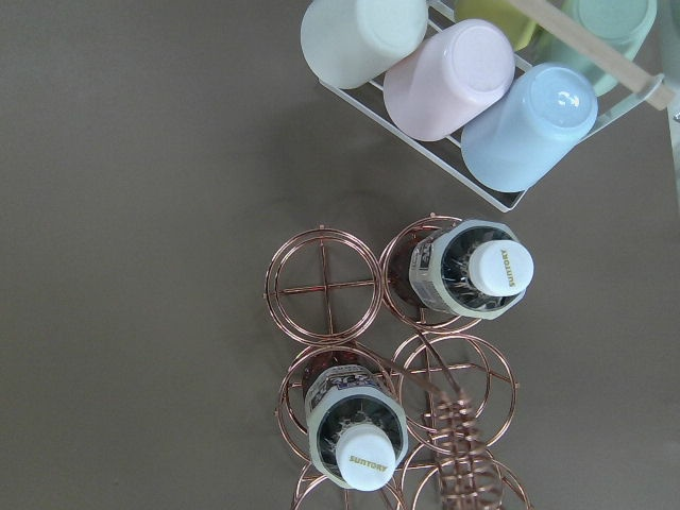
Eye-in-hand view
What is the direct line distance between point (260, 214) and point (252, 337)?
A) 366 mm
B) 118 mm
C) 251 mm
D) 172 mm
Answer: B
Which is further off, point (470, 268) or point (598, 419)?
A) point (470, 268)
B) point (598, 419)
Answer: B
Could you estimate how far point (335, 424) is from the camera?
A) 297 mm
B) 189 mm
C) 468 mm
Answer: A
